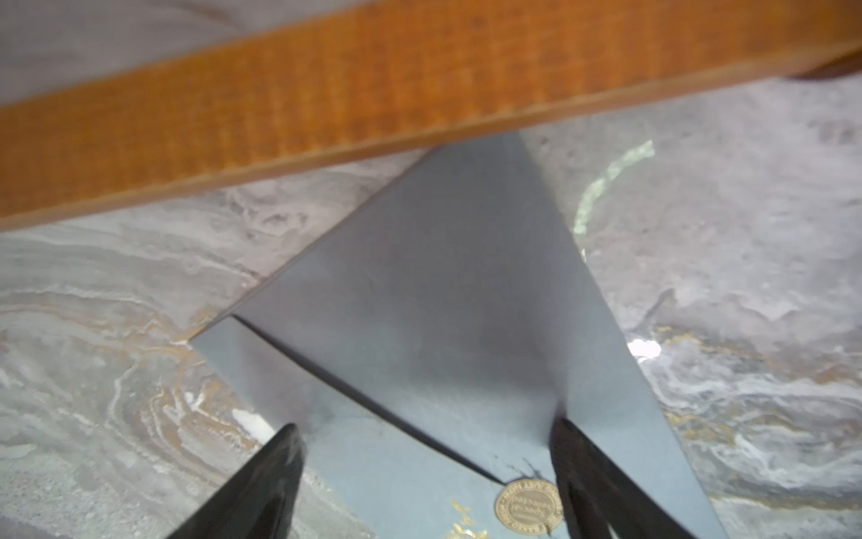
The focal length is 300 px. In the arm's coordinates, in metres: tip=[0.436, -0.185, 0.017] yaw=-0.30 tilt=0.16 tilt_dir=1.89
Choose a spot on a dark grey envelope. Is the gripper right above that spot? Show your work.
Dark grey envelope: pixel (438, 313)
Where the gripper would land: (428, 424)
Offset right in the picture: about 0.003 m
Offset up in the picture: about 0.039 m
Picture right, in the arm's axes = (cos(yaw), sin(yaw)) = (cos(-0.30), sin(-0.30)) = (0.955, -0.296)
Picture up, in the arm's axes = (-sin(yaw), cos(yaw)) = (0.296, 0.955)
Move = offset right * picture right + offset up * picture up = 0.003 * (0.955, -0.296) + 0.039 * (0.296, 0.955) = (0.014, 0.036) m
New position = tip + move = (0.436, -0.185) + (0.014, 0.036) = (0.450, -0.149) m
Distance to move = sqrt(0.014^2 + 0.036^2) = 0.039 m
Lined up (within 0.02 m)? 0.039 >= 0.02, so no
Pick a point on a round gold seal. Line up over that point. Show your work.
Round gold seal: pixel (528, 506)
Where the gripper would land: (428, 424)
Offset right in the picture: about 0.035 m
Offset up in the picture: about -0.033 m
Picture right, in the arm's axes = (cos(yaw), sin(yaw)) = (cos(-0.30), sin(-0.30)) = (0.955, -0.296)
Picture up, in the arm's axes = (-sin(yaw), cos(yaw)) = (0.296, 0.955)
Move = offset right * picture right + offset up * picture up = 0.035 * (0.955, -0.296) + (-0.033) * (0.296, 0.955) = (0.024, -0.042) m
New position = tip + move = (0.436, -0.185) + (0.024, -0.042) = (0.460, -0.227) m
Distance to move = sqrt(0.024^2 + (-0.042)^2) = 0.048 m
Already lined up (within 0.02 m)? 0.048 >= 0.02, so no
